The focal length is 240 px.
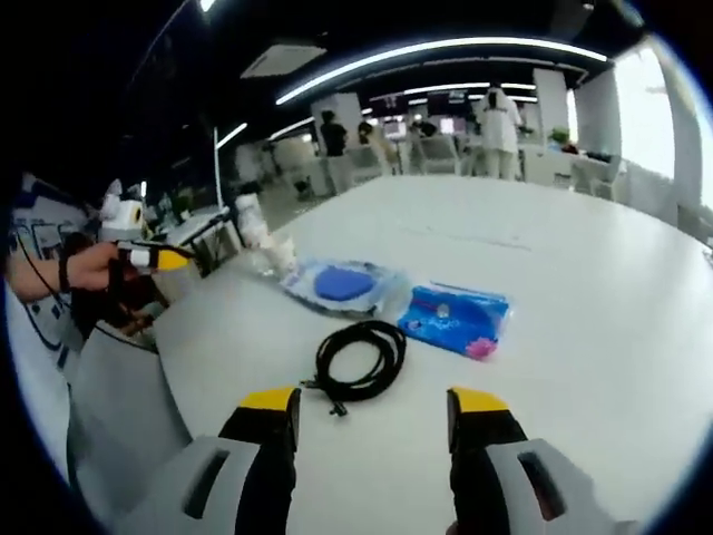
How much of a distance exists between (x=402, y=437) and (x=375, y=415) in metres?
0.037

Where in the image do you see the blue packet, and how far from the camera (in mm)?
(455, 318), 280 mm

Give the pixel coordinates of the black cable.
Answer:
(359,359)

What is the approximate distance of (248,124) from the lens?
340.9 centimetres

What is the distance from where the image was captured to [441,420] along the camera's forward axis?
185 mm

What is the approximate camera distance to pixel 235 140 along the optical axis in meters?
3.458

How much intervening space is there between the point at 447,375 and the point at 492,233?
1.172 ft

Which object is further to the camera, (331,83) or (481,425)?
(331,83)

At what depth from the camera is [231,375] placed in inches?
10.71

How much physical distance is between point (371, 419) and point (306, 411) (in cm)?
7.1

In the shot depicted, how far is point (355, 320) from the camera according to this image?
1.063ft

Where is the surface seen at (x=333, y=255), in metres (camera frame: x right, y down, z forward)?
(-0.070, -0.046, 0.500)

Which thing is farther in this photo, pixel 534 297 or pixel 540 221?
pixel 540 221

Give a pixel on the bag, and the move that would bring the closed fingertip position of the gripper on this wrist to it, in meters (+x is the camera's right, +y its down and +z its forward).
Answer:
[340, 284], offset (-0.054, -0.043, 0.256)

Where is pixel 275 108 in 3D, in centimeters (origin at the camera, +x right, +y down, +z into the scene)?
(-172.5, -320.8, 339.1)

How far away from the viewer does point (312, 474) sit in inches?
6.18

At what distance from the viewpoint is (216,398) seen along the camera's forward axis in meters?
0.239

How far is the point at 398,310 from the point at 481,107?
2.782 meters

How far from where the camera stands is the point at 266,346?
1.020ft

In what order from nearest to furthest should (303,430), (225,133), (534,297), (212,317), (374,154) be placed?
(303,430)
(534,297)
(212,317)
(374,154)
(225,133)
